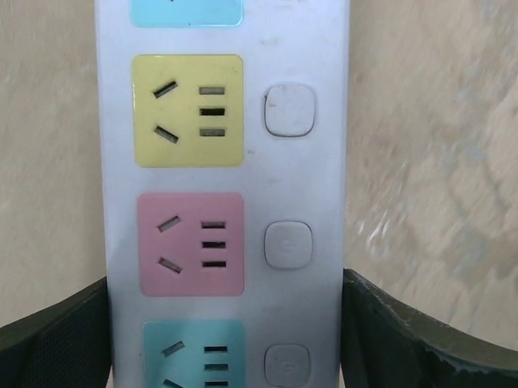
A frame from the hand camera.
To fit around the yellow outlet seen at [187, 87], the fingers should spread 3.2 centimetres.
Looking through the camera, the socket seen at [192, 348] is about 12.4 centimetres away.
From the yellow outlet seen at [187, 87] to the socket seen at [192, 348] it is 8.3 centimetres.
